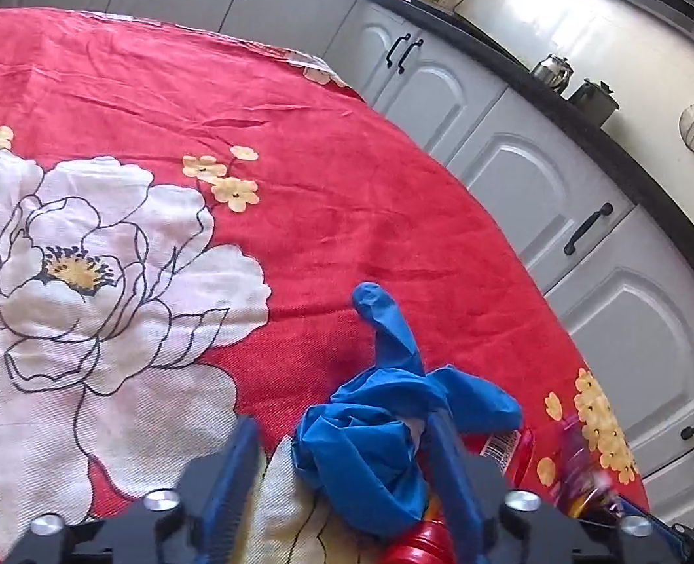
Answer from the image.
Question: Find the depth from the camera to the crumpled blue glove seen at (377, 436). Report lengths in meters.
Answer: 0.110 meters.

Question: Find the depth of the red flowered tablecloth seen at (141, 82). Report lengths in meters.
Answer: 0.233 meters.

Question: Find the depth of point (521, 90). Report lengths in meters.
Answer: 0.735 meters.

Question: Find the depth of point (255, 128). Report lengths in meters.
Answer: 0.257 meters.

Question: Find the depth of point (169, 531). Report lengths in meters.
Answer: 0.064 meters.

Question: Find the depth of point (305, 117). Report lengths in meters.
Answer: 0.309 meters.

